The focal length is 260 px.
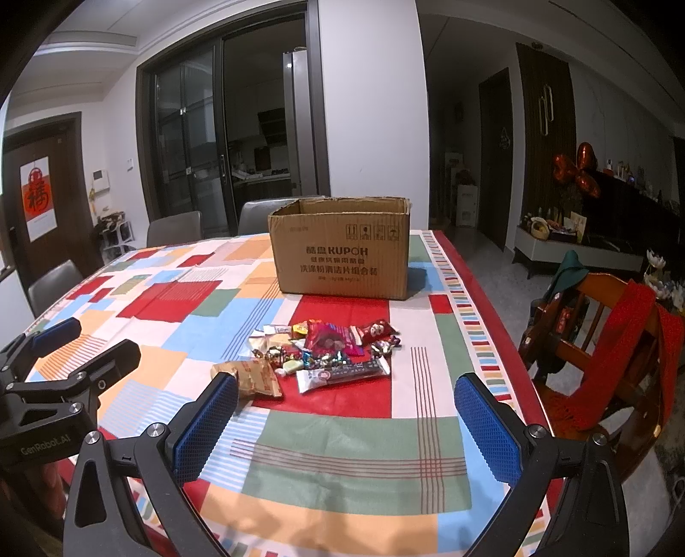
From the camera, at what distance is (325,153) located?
1.401 meters

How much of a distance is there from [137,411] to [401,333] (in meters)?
0.393

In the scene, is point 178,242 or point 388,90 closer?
point 178,242

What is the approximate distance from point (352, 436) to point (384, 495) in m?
0.072

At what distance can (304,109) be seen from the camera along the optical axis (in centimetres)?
137.5

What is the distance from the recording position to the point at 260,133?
318.9cm

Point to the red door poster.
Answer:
(37, 195)

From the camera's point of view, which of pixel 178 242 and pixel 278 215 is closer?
pixel 278 215

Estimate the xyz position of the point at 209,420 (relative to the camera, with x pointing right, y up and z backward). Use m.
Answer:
(-0.049, -0.045, -0.079)

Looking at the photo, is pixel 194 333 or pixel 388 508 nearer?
pixel 388 508

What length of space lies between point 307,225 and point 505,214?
284.1 centimetres

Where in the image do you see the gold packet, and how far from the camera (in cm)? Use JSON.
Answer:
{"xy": [253, 377], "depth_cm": 27.2}

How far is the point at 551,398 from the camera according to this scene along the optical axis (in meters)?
0.466

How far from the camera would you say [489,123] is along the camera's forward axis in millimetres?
2404

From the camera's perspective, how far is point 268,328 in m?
0.378

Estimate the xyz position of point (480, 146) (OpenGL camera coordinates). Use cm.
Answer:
(183.2, 202.9, -286.5)

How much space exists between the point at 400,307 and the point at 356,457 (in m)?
0.268

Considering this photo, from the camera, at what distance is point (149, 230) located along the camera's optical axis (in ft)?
3.237

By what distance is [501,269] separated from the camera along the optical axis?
2198mm
